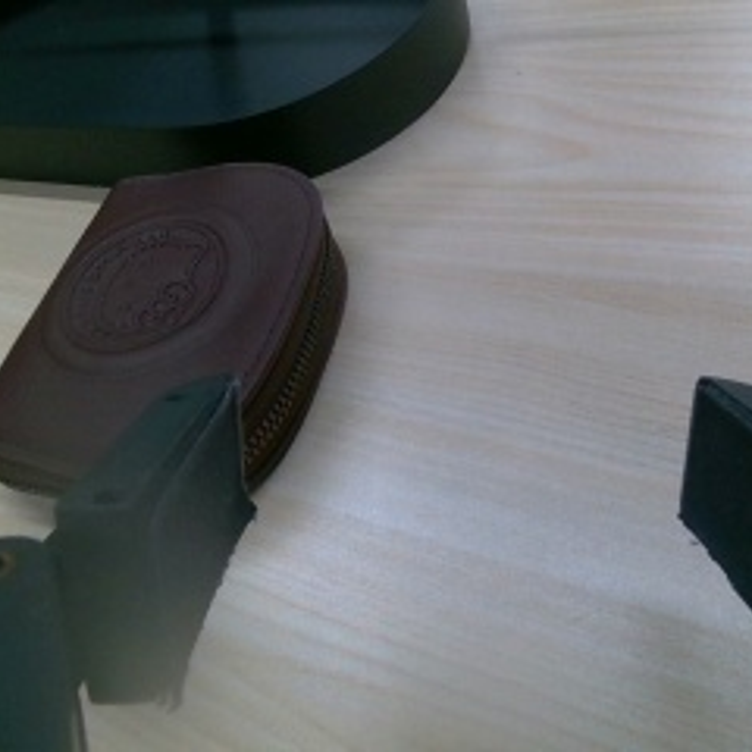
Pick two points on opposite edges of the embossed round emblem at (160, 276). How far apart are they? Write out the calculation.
True size ≈ 4.6 cm
Edge pixels: (66, 324), (220, 247)
Apparent size = √((220 - 66)² + (324 - 247)²) = 172 px
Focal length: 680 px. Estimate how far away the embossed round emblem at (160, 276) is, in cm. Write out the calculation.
Depth = focal length × true size / apparent size = 680 × 4.6 / 172 = 18.2 cm
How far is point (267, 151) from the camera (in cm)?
22.3
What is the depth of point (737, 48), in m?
0.22
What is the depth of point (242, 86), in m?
0.28
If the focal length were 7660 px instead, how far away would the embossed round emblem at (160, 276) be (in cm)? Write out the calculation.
Depth = focal length × true size / apparent size = 7660 × 4.6 / 172 = 204.9 cm
